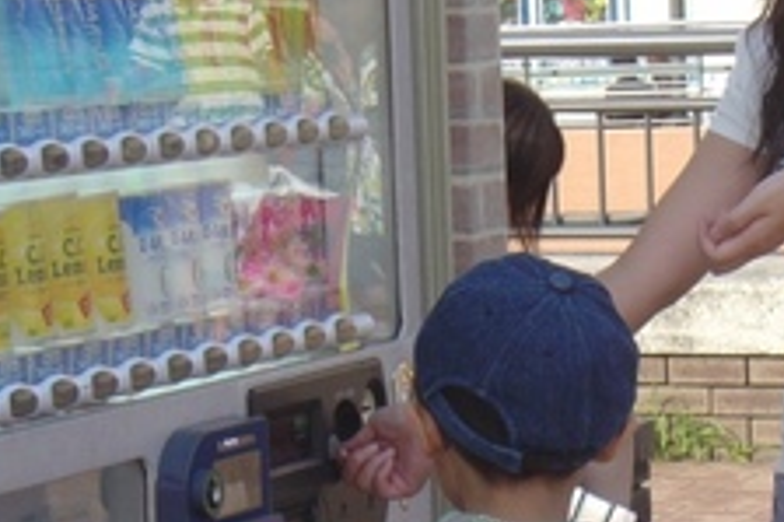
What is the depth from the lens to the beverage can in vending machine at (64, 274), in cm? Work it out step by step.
Edge pixels: (61, 196), (72, 334)
True span across the view ≈ 15.4 cm
Span in the image = √((72 − 61)² + (334 − 196)²) = 138 px
Focal length ≈ 3160 px
Depth = focal length × true span / span in the image = 3160 × 15.4 / 138 = 352.6 cm
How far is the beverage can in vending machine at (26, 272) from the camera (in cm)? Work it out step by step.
Edge pixels: (25, 203), (35, 341)
True span across the view ≈ 15.3 cm
Span in the image = √((35 − 25)² + (341 − 203)²) = 138 px
Depth = focal length × true span / span in the image = 3160 × 15.3 / 138 = 350.3 cm
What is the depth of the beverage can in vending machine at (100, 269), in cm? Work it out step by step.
Edge pixels: (97, 194), (114, 328)
True span across the view ≈ 15.4 cm
Span in the image = √((114 − 97)² + (328 − 194)²) = 135 px
Depth = focal length × true span / span in the image = 3160 × 15.4 / 135 = 360.5 cm
